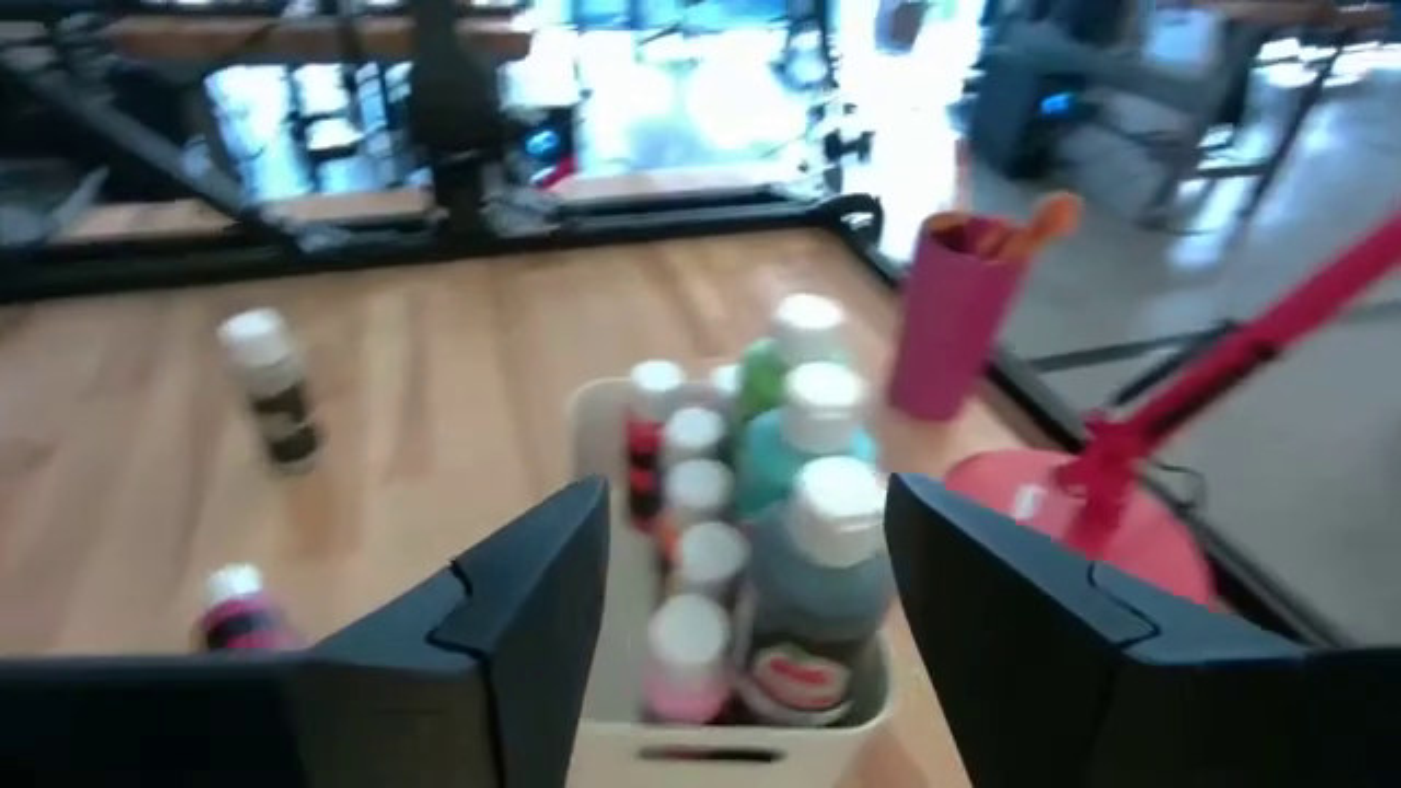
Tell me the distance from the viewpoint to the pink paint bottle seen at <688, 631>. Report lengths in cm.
Approximately 24 centimeters.

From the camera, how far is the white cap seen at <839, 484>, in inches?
Approximately 8 inches.

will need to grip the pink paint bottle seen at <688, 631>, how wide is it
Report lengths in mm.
Approximately 25 millimeters.

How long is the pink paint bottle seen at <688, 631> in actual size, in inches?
Approximately 2 inches.

